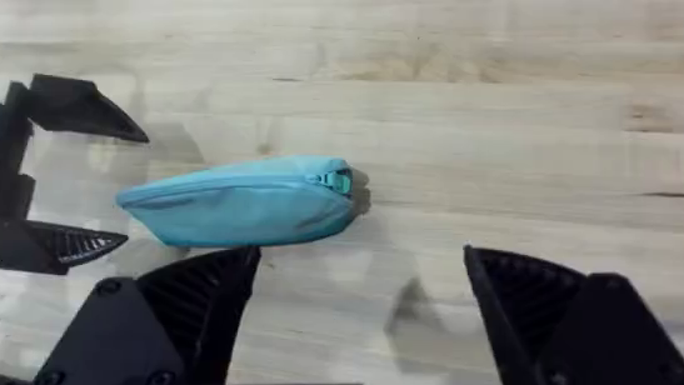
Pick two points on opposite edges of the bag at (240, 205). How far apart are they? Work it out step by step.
Physical size ≈ 21.0 cm
Edge pixels: (135, 217), (350, 193)
Size in pixels = √((350 - 135)² + (217 - 193)²) = 216 px
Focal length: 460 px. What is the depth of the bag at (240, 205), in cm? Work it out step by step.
Depth = focal length · physical size / size in pixels = 460 · 21.0 / 216 = 44.7 cm
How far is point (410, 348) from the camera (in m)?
0.436
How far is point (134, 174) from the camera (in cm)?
54.5
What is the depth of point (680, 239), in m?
0.400
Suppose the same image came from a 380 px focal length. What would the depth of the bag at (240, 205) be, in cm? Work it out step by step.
Depth = focal length · physical size / size in pixels = 380 · 21.0 / 216 = 36.9 cm
